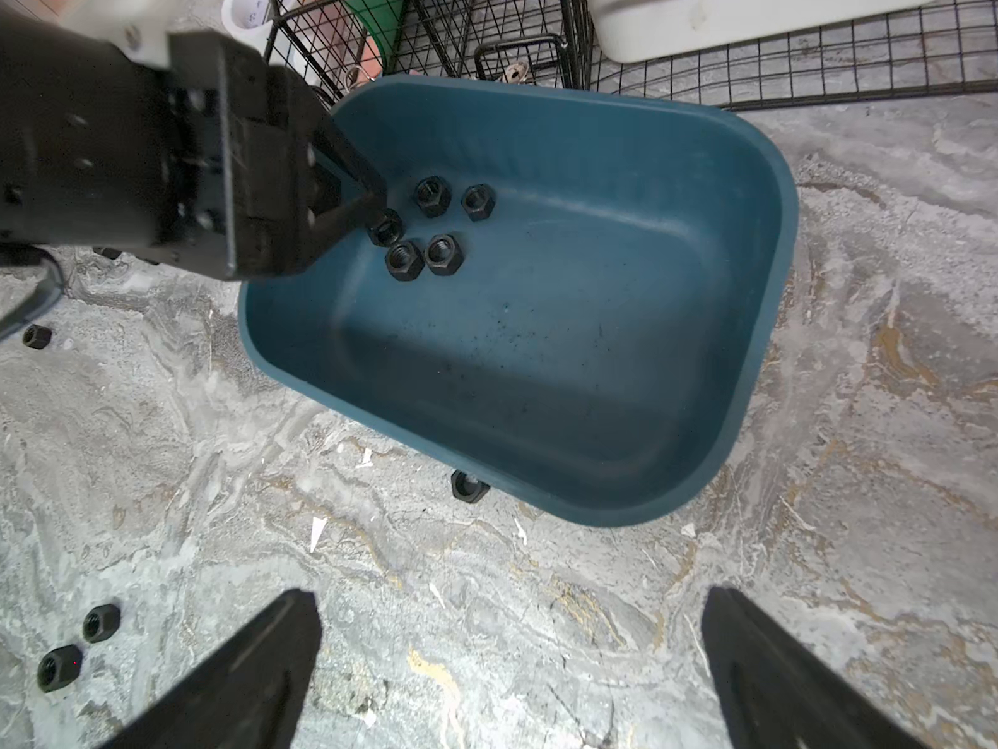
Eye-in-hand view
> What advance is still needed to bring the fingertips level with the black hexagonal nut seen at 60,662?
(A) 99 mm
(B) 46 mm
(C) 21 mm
(A)
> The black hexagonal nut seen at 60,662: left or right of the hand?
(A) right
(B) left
(B)
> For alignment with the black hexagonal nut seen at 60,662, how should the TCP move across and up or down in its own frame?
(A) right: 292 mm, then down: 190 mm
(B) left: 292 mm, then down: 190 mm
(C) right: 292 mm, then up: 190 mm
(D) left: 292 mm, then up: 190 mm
(B)
